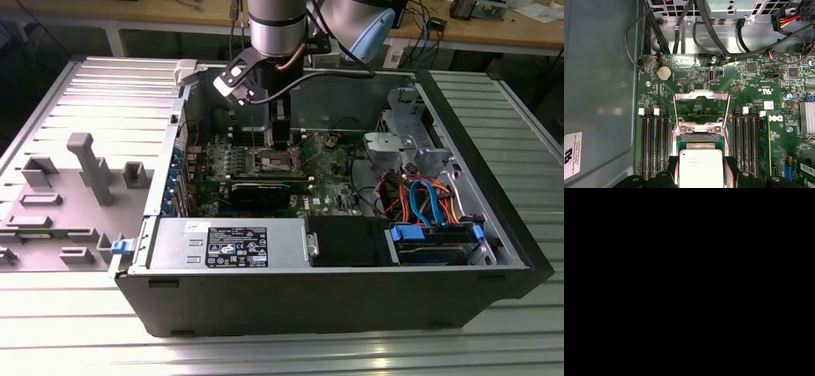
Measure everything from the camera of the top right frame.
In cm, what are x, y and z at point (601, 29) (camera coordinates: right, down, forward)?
(-8.1, -6.1, 14.1)

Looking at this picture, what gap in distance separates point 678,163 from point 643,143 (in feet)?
0.281

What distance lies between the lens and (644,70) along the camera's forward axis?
0.227 metres

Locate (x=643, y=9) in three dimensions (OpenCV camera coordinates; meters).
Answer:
(-0.071, -0.134, 0.238)

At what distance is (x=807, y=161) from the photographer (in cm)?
16.9

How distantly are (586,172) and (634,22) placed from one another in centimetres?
17.8

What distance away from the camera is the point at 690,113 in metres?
0.217

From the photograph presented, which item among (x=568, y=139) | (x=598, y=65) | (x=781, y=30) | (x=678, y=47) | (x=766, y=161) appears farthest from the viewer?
(x=678, y=47)

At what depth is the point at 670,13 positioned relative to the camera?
0.232 m

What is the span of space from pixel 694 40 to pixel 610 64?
0.129 meters

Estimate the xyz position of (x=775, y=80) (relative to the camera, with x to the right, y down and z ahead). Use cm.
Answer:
(12.0, -2.1, 21.6)

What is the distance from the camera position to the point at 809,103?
0.200 meters

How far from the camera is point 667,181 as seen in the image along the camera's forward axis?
0.094m

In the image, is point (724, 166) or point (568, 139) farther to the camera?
point (724, 166)

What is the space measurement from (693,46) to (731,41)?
0.059 meters

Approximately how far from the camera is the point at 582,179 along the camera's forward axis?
0.391ft

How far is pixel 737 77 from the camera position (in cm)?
21.9

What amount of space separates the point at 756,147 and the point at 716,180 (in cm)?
9.3

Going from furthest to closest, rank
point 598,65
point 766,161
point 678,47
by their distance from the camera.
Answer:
point 678,47 → point 766,161 → point 598,65

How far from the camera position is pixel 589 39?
123mm

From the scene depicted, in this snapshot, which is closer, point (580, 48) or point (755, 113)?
point (580, 48)
